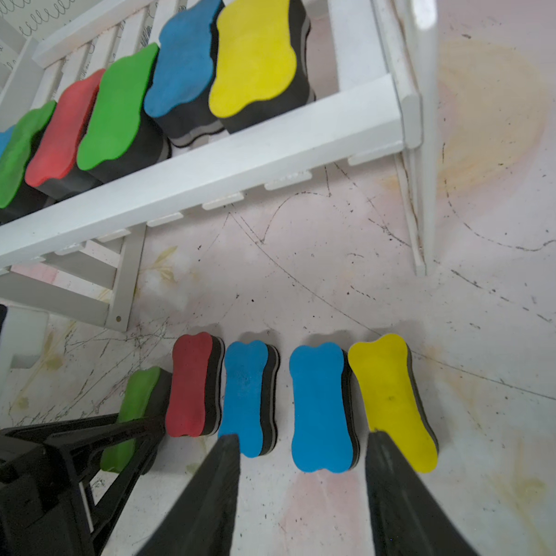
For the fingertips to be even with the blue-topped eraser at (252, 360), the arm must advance 4.5 inches.
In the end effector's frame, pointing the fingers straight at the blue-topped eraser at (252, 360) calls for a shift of 1.4 inches to the left and 2.6 inches down.
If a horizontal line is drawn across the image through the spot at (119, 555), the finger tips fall above it.
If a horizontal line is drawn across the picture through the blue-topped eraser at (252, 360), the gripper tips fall below it.
